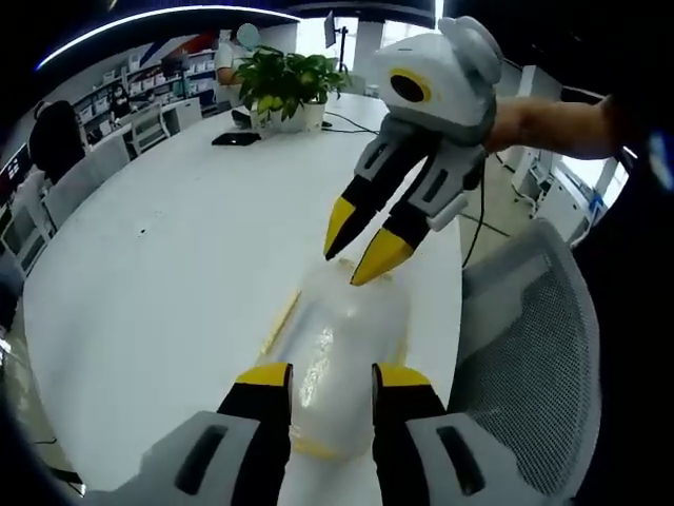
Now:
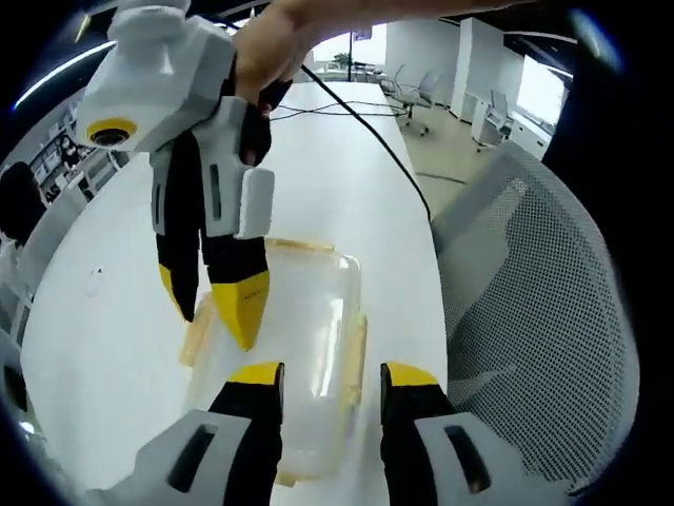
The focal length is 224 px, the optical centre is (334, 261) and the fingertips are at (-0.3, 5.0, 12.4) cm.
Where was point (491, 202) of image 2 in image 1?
[517, 268]
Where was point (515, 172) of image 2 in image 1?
[544, 250]
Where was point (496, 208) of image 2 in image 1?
[520, 273]
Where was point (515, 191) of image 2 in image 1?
[539, 263]
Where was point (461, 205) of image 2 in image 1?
[493, 264]
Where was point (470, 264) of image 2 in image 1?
[487, 314]
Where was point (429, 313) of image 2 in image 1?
[448, 345]
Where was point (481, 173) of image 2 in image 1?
[517, 241]
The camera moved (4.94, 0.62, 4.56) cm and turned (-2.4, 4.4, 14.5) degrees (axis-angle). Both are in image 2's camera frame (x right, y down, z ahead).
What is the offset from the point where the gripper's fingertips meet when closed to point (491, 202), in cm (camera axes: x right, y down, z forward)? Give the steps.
Same point in image 1: (517, 268)
Lens distortion: too large to triangulate
Depth ≈ 20.9 cm
Right of the camera ≈ 18.6 cm
Down from the camera ≈ -6.9 cm
Offset = (right, down, depth) - fingertips = (18.6, -6.9, 20.9) - (-0.3, 5.0, 12.4) = (18.9, -11.9, 8.5) cm
Between the fingers? no
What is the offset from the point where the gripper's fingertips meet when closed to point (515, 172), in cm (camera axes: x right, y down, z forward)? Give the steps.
Same point in image 1: (544, 250)
Lens distortion: too large to triangulate
Depth ≈ 16.9 cm
Right of the camera ≈ 19.9 cm
Down from the camera ≈ -9.7 cm
Offset = (right, down, depth) - fingertips = (19.9, -9.7, 16.9) - (-0.3, 5.0, 12.4) = (20.2, -14.7, 4.5) cm
Between the fingers? no
